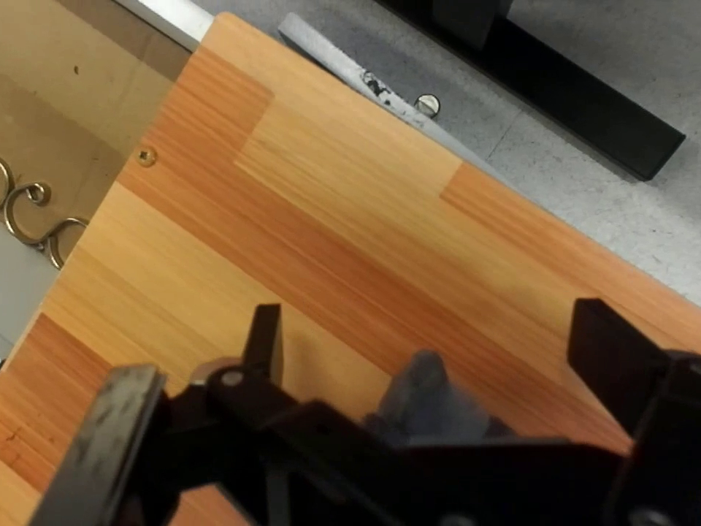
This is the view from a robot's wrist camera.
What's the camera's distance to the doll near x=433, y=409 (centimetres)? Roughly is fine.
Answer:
Depth: 18 cm.
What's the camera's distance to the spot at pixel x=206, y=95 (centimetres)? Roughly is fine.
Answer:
Depth: 21 cm.
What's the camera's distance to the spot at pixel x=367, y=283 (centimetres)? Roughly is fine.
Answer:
Depth: 19 cm.
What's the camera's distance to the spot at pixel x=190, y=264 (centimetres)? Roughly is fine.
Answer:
Depth: 20 cm.
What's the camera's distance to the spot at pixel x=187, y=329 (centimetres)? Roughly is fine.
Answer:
Depth: 20 cm.
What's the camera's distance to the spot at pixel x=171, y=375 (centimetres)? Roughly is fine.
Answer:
Depth: 20 cm.
